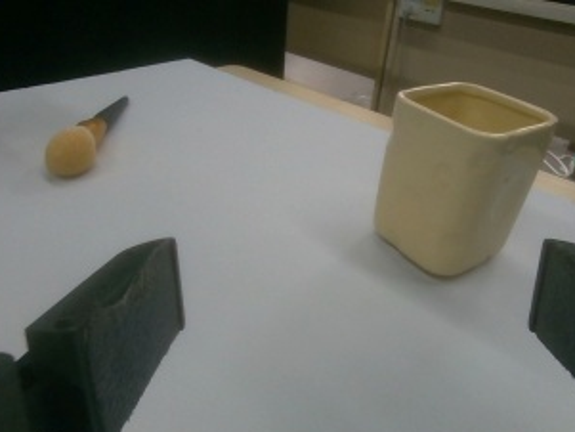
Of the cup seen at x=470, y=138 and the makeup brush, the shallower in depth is the cup.
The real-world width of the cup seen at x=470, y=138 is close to 4 inches.
